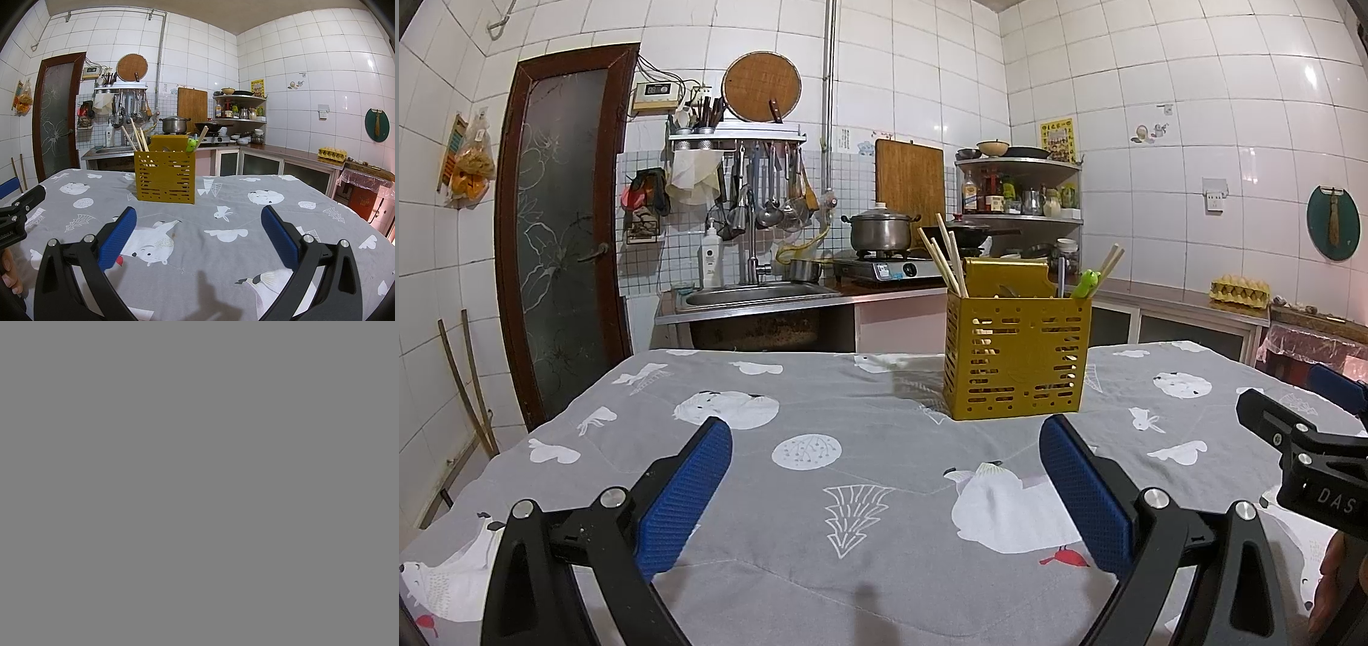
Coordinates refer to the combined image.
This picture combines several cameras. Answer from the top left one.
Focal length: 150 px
the surface at 89,139/the surface at 143,172 farther from lens: the surface at 89,139
the surface at 263,103 distance to camera: 1.9 meters
the surface at 268,253 to the surface at 263,103 dist: 2.1 meters
distance from the surface at 211,112 to the surface at 89,139: 1.6 meters
the surface at 211,112 z-depth: 2.1 meters
sensor-to-surface at 194,180 distance: 0.4 meters
the surface at 268,253 distance from viewpoint: 0.2 meters
